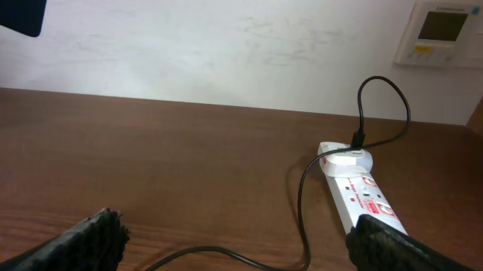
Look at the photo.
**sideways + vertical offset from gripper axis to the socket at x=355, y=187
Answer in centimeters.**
right: 15.9 centimeters, down: 13.6 centimeters

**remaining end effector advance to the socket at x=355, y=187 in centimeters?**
approximately 20.8 centimeters

